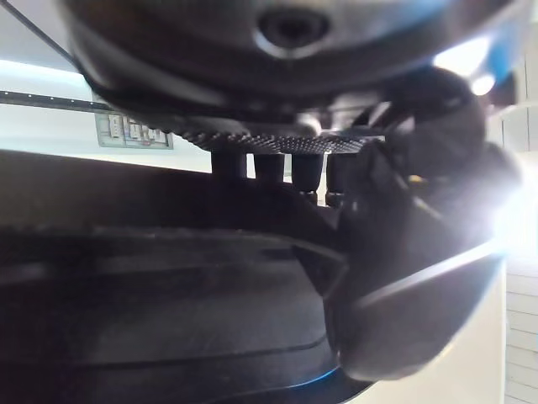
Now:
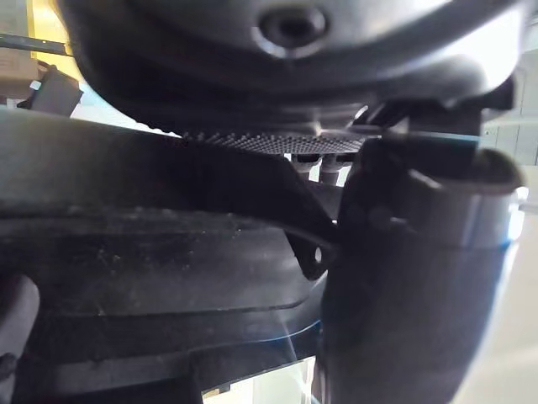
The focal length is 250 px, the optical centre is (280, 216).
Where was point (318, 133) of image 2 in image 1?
on the gripper
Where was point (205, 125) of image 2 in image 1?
on the gripper
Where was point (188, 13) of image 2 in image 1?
on the gripper
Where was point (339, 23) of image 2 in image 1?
moved
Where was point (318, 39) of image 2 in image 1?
on the gripper
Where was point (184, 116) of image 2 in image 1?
on the gripper
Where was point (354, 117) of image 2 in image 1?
on the gripper
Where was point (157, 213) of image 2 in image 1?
on the gripper
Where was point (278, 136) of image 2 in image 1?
on the gripper
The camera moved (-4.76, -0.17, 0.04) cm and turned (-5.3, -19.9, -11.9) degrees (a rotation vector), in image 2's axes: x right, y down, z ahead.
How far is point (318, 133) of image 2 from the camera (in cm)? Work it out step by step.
In image 1: it moves with the camera, so can't triangulate
Depth ≈ 6.2 cm
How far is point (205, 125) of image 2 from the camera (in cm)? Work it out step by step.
In image 1: it moves with the camera, so can't triangulate
Depth ≈ 6.0 cm
